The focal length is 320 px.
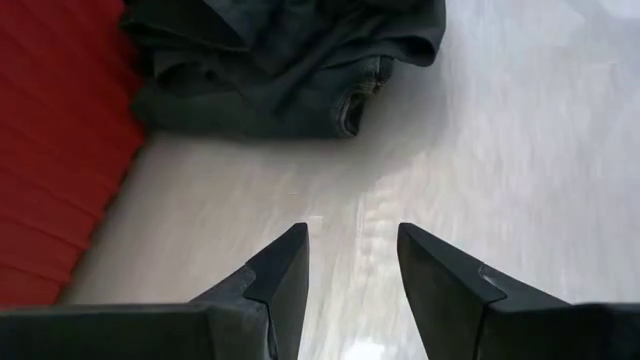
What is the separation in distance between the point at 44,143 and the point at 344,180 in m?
0.256

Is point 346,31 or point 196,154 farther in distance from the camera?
point 196,154

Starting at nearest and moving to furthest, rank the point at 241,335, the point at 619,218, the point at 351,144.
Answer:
the point at 241,335 → the point at 619,218 → the point at 351,144

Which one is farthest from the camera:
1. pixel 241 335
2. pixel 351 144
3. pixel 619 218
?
pixel 351 144

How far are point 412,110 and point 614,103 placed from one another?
151mm

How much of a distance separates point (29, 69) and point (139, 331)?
33.5 cm

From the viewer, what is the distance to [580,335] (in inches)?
1.53

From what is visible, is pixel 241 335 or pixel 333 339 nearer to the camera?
pixel 241 335

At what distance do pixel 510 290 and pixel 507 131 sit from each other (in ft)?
0.777

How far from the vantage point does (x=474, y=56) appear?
31.9 centimetres

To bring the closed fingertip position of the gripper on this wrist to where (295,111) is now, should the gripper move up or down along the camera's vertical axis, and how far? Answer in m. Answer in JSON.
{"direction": "up", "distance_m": 0.075}

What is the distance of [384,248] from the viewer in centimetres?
23.5

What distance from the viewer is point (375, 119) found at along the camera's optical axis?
30.6 centimetres

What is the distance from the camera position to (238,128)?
11.73 inches

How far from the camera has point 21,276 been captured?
0.252 metres

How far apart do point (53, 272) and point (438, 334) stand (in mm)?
323

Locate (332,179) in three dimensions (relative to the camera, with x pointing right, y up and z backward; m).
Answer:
(0.008, 0.002, -0.283)

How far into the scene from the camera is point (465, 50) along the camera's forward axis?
327 mm

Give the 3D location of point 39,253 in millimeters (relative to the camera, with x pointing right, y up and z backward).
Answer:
(-234, -59, -265)

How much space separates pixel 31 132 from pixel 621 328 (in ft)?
1.180

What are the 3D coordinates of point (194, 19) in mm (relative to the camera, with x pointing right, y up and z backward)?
(-103, 131, -259)

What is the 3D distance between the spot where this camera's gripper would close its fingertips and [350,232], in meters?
0.142

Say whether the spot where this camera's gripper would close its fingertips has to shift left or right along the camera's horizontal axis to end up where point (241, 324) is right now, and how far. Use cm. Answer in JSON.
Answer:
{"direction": "left", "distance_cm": 2.2}

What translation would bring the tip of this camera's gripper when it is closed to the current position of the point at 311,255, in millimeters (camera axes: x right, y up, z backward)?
(-19, -37, -139)

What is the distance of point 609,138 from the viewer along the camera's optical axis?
9.11 inches

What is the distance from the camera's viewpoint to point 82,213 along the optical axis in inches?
11.73
